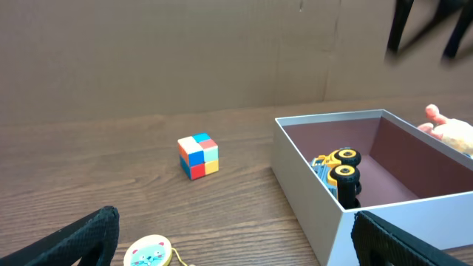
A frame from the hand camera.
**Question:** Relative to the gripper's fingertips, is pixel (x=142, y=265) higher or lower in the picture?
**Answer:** lower

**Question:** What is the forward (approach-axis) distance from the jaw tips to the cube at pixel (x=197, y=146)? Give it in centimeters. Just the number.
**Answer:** 25.4

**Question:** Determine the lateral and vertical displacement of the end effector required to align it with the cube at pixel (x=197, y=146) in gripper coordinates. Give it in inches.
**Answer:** left 2.4 and down 4.3

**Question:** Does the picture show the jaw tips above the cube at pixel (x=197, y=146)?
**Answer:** no

